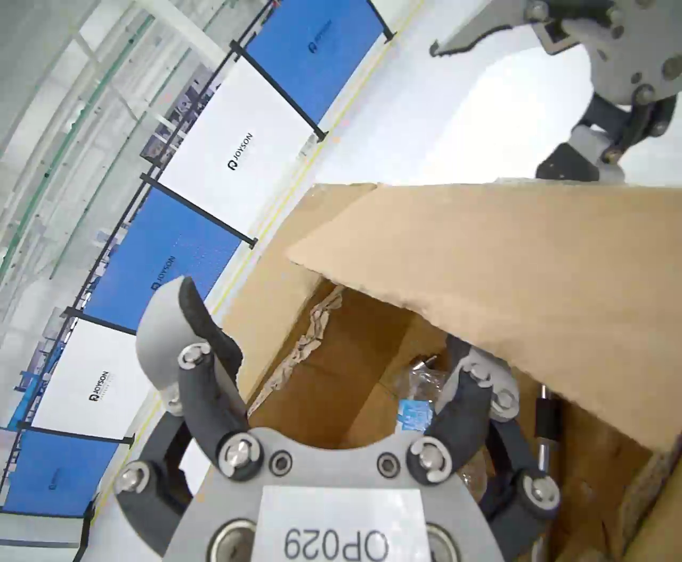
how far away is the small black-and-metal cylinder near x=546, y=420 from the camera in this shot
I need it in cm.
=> 19
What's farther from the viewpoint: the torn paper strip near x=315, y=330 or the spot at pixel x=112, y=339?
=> spot at pixel x=112, y=339
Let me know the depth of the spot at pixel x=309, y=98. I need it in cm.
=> 265
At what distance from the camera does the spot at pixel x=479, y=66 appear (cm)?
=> 154
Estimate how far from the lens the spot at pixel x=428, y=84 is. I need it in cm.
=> 184
